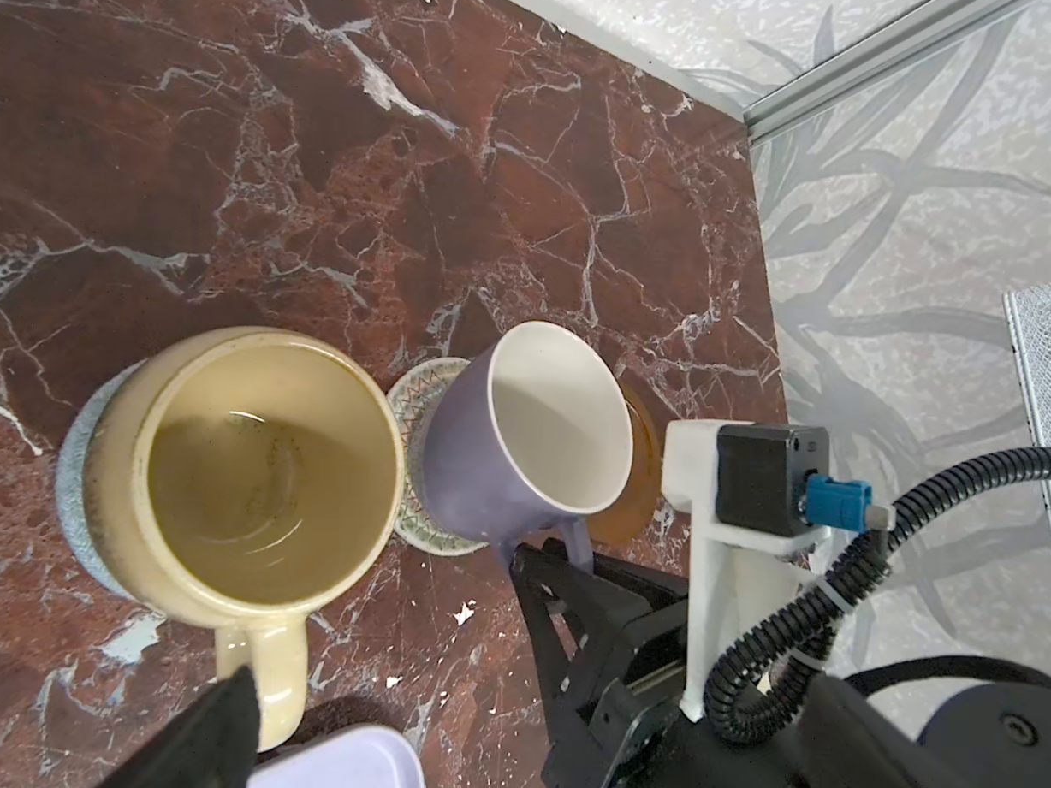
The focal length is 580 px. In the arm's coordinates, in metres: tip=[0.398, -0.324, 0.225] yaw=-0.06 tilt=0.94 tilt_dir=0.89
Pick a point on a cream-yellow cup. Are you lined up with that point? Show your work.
Cream-yellow cup: at (248, 457)
Where the gripper would land if lowered straight down: (281, 630)
Error right in the picture ≈ 0.001 m
Error up in the picture ≈ 0.062 m
Picture right, in the arm's axes = (cos(yaw), sin(yaw)) = (cos(-0.06), sin(-0.06)) = (0.998, -0.060)
Picture up, in the arm's axes = (-sin(yaw), cos(yaw)) = (0.060, 0.998)
Move = error right × picture right + error up × picture up = 0.001 × (0.998, -0.060) + 0.062 × (0.060, 0.998) = (0.005, 0.062) m
Goal = tip + move = (0.398, -0.324) + (0.005, 0.062) = (0.403, -0.262) m
Distance to move = √(0.005² + 0.062²) = 0.062 m
Lined up (within 0.02 m)? 0.062 ≥ 0.02, so no
